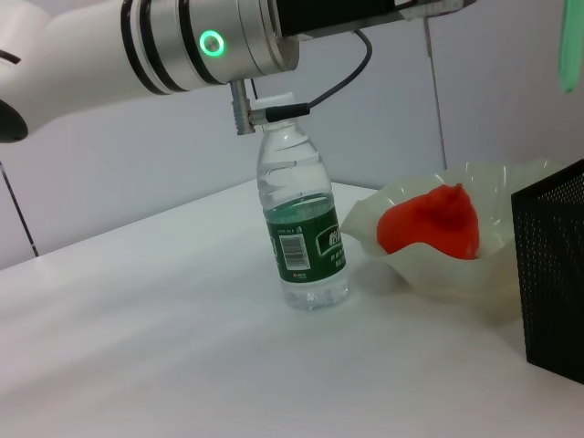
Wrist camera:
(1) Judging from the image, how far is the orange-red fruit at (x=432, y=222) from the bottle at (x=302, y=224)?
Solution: approx. 0.110m
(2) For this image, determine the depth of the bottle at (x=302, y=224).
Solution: approx. 0.434m
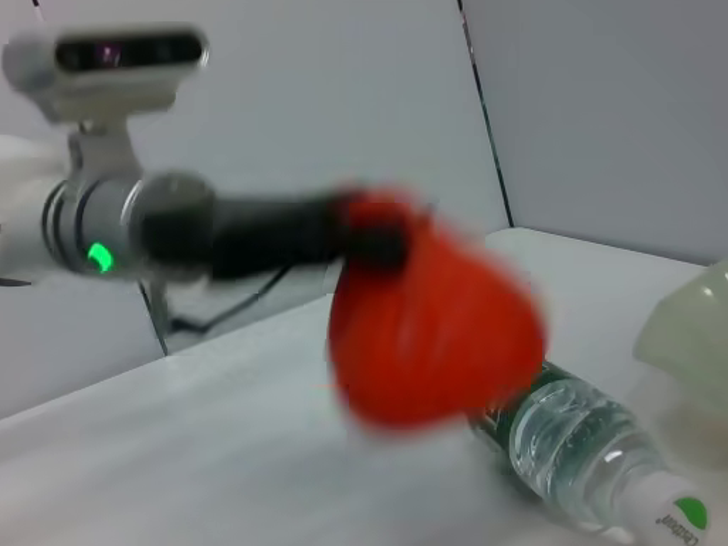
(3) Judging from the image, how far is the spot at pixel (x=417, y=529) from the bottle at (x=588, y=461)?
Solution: approx. 0.107m
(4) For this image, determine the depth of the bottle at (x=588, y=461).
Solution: approx. 0.389m
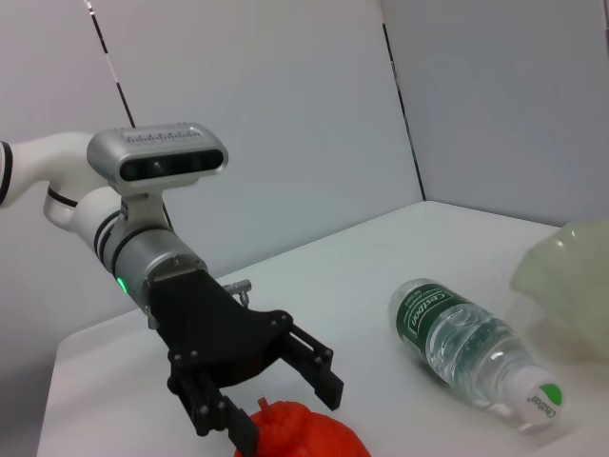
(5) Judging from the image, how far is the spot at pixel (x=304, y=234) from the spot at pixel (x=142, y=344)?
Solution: approx. 0.309m
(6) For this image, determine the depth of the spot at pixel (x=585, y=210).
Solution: approx. 0.635m
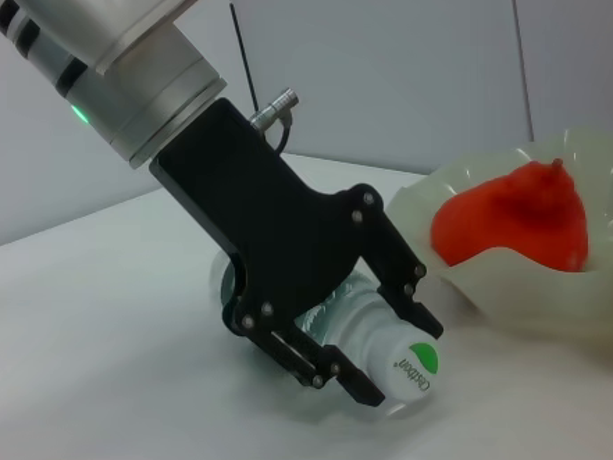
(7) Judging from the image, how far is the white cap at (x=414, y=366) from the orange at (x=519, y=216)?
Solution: approx. 0.129m
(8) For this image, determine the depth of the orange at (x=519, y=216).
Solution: approx. 0.459m
